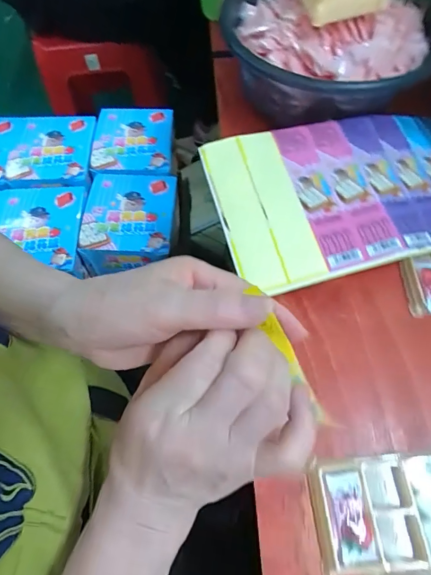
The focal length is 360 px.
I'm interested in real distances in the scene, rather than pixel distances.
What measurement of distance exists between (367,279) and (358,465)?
0.555 feet

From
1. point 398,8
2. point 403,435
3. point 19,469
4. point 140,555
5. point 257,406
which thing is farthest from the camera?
point 398,8

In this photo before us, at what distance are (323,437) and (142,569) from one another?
175mm

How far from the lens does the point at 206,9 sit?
0.569m

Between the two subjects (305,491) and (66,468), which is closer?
(66,468)

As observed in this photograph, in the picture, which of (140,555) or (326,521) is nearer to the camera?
(140,555)

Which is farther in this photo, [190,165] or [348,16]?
[190,165]

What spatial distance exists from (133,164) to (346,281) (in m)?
0.448

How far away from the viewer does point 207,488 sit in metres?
0.199

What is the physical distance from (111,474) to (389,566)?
219mm

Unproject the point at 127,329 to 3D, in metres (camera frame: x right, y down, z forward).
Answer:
(-0.050, 0.023, 0.199)

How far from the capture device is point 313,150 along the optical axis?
1.287 ft

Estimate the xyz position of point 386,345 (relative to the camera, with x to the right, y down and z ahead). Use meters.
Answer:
(0.165, 0.056, 0.352)

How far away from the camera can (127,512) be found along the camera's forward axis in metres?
0.209

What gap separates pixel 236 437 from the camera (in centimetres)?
18.0

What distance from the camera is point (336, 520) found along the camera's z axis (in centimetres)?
28.3

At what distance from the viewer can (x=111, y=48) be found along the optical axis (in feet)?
2.950

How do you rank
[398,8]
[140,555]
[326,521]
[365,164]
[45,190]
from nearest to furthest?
[140,555]
[326,521]
[365,164]
[398,8]
[45,190]

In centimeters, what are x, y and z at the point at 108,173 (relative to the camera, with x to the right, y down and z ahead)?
(-19.1, -20.3, 62.4)

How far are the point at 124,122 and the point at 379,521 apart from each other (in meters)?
0.709

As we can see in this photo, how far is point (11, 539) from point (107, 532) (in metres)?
0.064

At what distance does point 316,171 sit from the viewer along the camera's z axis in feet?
1.243

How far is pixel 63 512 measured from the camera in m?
0.249
